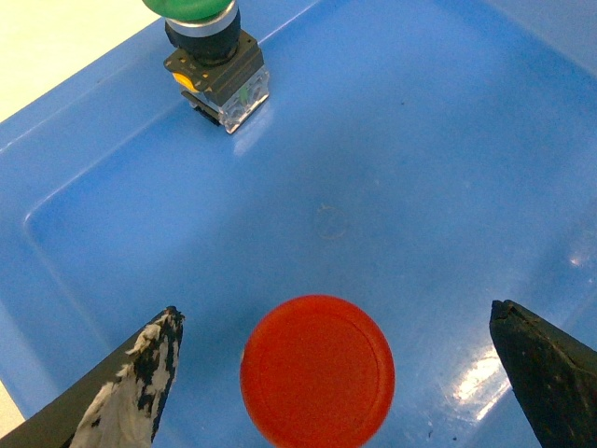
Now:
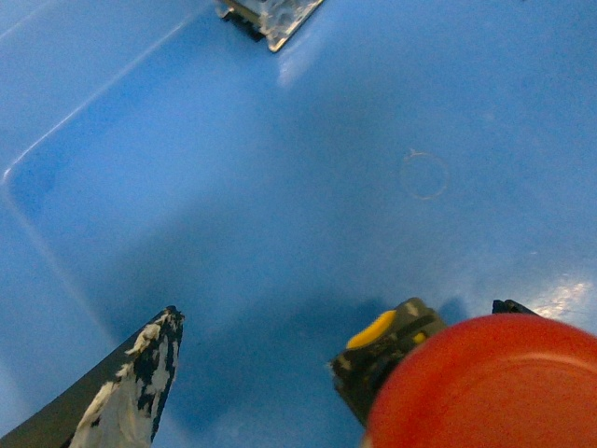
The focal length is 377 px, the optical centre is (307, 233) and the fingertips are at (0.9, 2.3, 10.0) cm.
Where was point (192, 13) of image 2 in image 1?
[171, 105]
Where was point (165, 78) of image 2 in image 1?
[149, 150]
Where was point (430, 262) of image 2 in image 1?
[332, 282]
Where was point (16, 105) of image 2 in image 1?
[39, 167]
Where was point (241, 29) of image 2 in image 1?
[206, 117]
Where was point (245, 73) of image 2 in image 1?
[208, 147]
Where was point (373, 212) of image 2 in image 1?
[294, 247]
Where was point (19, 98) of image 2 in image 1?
[42, 163]
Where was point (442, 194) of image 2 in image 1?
[342, 235]
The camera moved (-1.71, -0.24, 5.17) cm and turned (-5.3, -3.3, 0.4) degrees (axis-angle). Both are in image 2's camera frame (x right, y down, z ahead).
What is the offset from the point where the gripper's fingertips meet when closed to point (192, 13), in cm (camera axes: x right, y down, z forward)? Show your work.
Same point in image 1: (171, 105)
Lens distortion: small
Corrected for the turn = (171, 105) rotated by (5.3, 3.3, -0.4) degrees = (190, 69)
Parallax in y = 69 - 13 = 56 px
Pixels from centre = 69 - 233 = -164 px
Depth = (focal length * move down - pixels from centre * move ahead) / parallax = (377 * (-0.24) - (-164) * 5.17) / 56 = (-90.48 - (-847.88)) / 56 = 757.4 / 56 = 13.5 cm
Right of the camera = (x - centre x) * depth / focal length = (192 - 307) * 13.5 / 377 = -4.1 cm
Down from the camera = (y - centre y) * depth / focal length = (13 - 233) * 13.5 / 377 = -7.9 cm
From the fingertips = (right, down, depth) - fingertips = (-4.1, -7.9, 13.5) - (0.9, 2.3, 10.0) = (-5.0, -10.2, 3.5) cm
Between the fingers? no
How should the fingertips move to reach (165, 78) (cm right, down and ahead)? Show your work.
Same point in image 1: (149, 150)
Lens distortion: small
Corrected for the turn = (149, 150) rotated by (5.3, 3.3, -0.4) degrees = (170, 116)
Parallax in y = 116 - 78 = 38 px
Pixels from centre = 116 - 233 = -117 px
Depth = (focal length * move down - pixels from centre * move ahead) / parallax = (377 * (-0.24) - (-117) * 5.17) / 38 = (-90.48 - (-604.89)) / 38 = 514.41 / 38 = 13.5 cm
Right of the camera = (x - centre x) * depth / focal length = (165 - 307) * 13.5 / 377 = -5.1 cm
Down from the camera = (y - centre y) * depth / focal length = (78 - 233) * 13.5 / 377 = -5.6 cm
From the fingertips = (right, down, depth) - fingertips = (-5.1, -5.6, 13.5) - (0.9, 2.3, 10.0) = (-6.0, -7.9, 3.5) cm
Between the fingers? no
